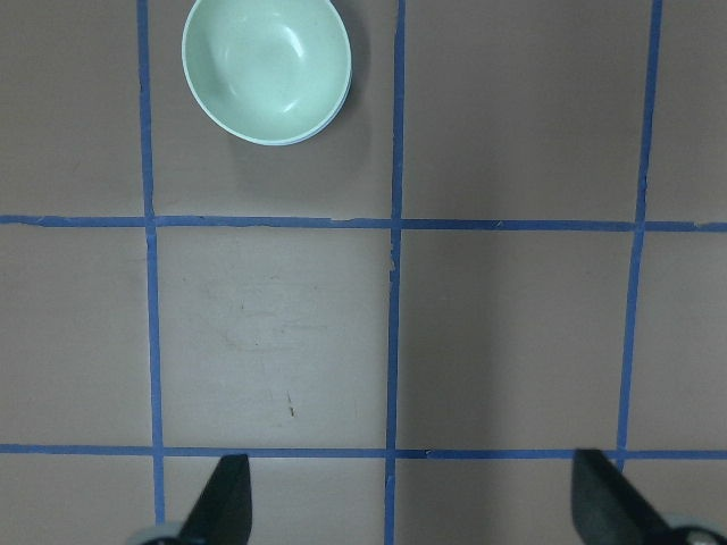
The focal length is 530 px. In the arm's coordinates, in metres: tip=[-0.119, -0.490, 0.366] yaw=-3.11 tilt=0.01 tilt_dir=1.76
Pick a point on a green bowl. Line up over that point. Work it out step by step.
Green bowl: at (266, 63)
Spot straight below the gripper: (378, 289)
Error right in the picture ≈ -0.103 m
Error up in the picture ≈ 0.216 m
Picture right, in the arm's axes = (cos(yaw), sin(yaw)) = (cos(-3.11), sin(-3.11)) = (-1.000, -0.032)
Picture up, in the arm's axes = (-sin(yaw), cos(yaw)) = (0.032, -1.000)
Move = error right × picture right + error up × picture up = -0.103 × (-1.000, -0.032) + 0.216 × (0.032, -1.000) = (0.110, -0.213) m
Target = tip + move = (-0.119, -0.490) + (0.110, -0.213) = (-0.009, -0.703) m
Length of the move = √(0.110² + (-0.213)²) = 0.240 m
Lined up to begin with (within 0.02 m)? 0.240 ≥ 0.02, so no
